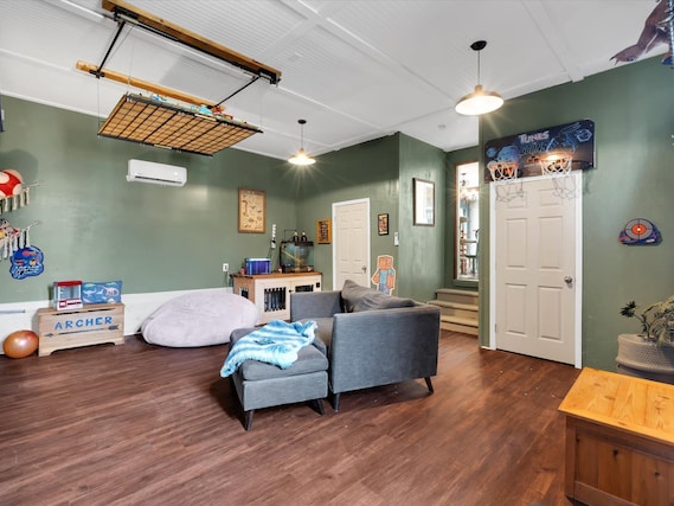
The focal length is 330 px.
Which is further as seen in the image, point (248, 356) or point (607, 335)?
point (607, 335)

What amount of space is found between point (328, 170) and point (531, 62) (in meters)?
3.65

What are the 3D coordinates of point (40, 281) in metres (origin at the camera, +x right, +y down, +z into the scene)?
(-3.73, 0.36, 3.95)

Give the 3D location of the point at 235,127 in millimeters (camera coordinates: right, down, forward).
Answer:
(-1087, -1333, 3428)

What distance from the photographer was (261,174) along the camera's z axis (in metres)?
6.20

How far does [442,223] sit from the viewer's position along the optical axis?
6105 mm

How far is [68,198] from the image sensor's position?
4.16m

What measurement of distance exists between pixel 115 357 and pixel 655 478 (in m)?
4.54

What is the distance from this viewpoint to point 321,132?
206 inches

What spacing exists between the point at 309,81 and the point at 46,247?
12.7 ft

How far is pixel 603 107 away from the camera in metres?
3.48

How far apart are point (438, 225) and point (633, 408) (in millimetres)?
4528

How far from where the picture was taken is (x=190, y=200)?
17.2ft

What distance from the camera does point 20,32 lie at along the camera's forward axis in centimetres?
265

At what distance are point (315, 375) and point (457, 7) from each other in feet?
9.78

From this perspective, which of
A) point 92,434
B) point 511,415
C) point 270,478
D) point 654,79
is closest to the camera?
point 270,478

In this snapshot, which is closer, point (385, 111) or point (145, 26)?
point (145, 26)

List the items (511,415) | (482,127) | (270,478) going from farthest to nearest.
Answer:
1. (482,127)
2. (511,415)
3. (270,478)

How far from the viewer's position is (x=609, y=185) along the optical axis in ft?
11.3

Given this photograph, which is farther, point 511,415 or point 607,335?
point 607,335

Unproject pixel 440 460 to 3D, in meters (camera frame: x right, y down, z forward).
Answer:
(0.62, 1.26, 2.01)

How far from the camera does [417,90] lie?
12.7ft

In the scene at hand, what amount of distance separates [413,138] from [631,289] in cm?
350
